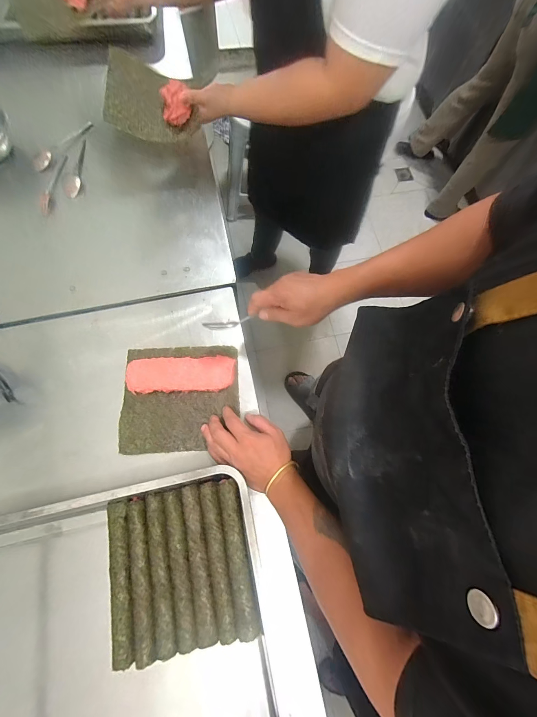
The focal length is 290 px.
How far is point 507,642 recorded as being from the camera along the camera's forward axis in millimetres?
131

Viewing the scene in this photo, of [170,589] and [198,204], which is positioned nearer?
[170,589]

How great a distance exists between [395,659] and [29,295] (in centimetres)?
74.7

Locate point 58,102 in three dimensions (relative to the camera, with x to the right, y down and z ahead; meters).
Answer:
(-0.573, -0.697, 0.787)

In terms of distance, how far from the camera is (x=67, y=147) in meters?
0.658

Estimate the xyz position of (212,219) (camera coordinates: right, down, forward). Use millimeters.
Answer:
(-117, -292, 608)

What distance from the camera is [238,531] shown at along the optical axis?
0.433 metres

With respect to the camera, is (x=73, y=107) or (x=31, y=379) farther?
(x=73, y=107)

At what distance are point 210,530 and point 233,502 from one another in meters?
0.050

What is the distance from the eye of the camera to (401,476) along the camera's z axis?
22.5 cm

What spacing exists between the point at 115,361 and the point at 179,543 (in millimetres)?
334

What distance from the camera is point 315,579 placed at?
31.8 cm

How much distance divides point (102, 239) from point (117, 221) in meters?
0.052

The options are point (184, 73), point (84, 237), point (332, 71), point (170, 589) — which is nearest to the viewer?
point (170, 589)

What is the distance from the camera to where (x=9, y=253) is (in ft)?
1.898

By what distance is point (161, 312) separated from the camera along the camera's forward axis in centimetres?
57.0

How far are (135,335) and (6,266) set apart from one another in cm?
29.0

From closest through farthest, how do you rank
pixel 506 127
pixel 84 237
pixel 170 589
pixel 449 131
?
pixel 170 589 < pixel 84 237 < pixel 506 127 < pixel 449 131

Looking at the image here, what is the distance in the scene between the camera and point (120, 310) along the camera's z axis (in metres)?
0.558

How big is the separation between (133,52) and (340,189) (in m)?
0.678

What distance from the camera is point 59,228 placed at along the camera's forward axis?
0.611 m

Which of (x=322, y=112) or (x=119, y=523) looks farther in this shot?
(x=322, y=112)

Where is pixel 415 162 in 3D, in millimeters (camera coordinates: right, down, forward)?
(866, -1152, 1701)
